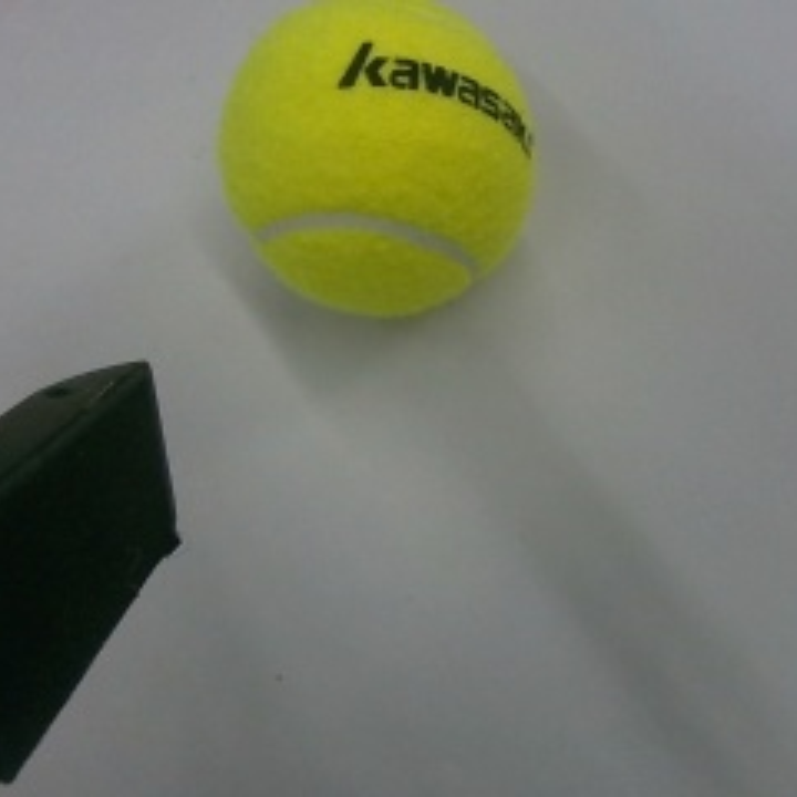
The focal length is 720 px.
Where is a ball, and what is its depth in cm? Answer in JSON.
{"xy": [376, 154], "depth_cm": 12.6}
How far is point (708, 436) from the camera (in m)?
0.17
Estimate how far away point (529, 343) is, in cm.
18.0
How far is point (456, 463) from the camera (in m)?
0.17
